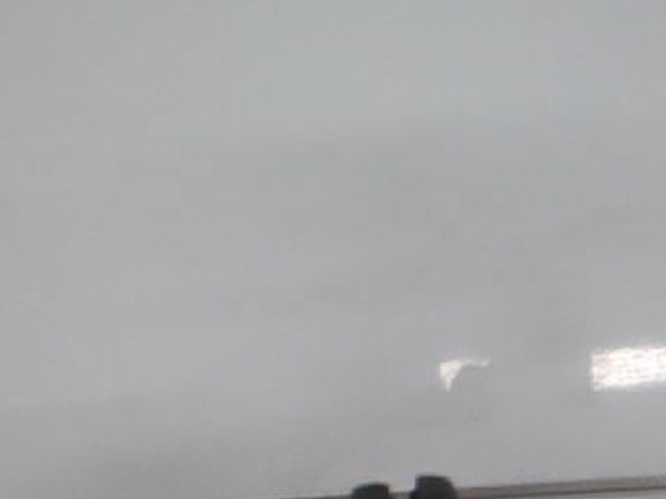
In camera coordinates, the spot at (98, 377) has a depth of 8.8 inches.
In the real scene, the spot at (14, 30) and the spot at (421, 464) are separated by 5.3 inches, point to point.
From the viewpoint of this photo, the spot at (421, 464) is 8.1 inches away.
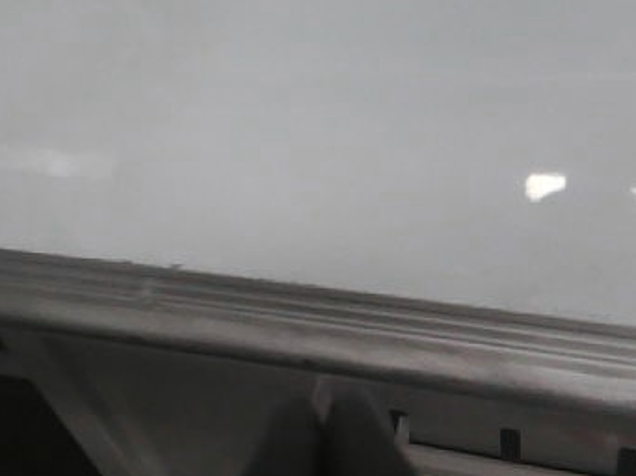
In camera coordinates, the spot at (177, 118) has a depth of 8.8 inches.
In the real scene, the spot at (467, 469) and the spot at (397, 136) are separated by 6.9 inches, point to point.
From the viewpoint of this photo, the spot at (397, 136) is 8.1 inches away.
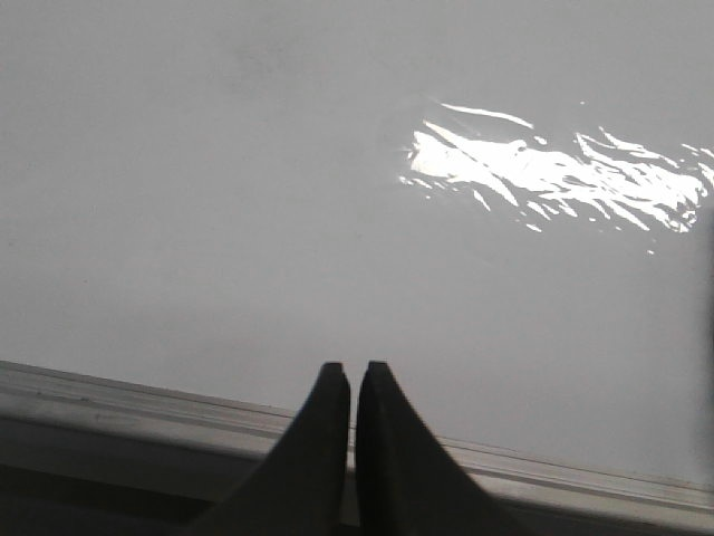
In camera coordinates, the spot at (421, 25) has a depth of 10.7 inches.
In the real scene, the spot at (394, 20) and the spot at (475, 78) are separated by 1.9 inches, point to point.
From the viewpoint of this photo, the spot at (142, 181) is 9.6 inches away.
